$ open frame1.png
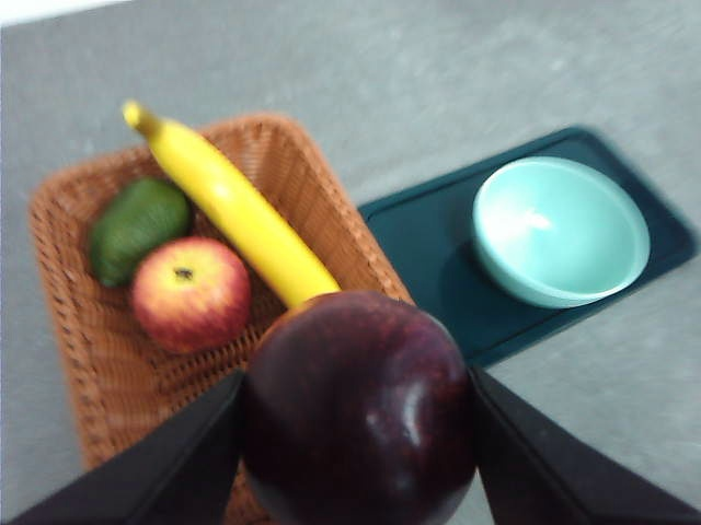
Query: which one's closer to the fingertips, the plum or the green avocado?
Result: plum
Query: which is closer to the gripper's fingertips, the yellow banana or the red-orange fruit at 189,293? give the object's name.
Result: red-orange fruit
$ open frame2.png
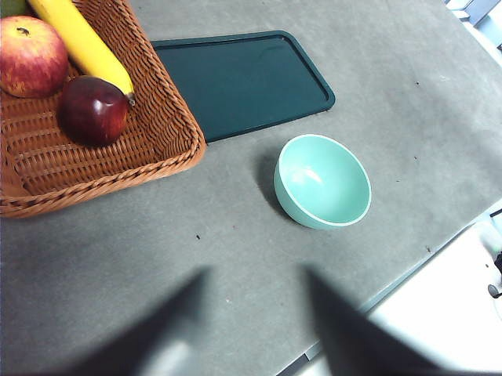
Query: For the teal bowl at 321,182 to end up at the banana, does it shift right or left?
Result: left
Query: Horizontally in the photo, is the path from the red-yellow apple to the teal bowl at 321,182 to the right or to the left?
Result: right
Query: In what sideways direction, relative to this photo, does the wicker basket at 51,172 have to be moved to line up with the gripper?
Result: right
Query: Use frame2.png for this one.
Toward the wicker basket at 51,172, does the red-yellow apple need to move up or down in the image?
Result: down
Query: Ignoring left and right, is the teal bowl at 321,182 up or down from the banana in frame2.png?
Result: down
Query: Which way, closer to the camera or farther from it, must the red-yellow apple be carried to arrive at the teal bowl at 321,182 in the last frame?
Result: farther
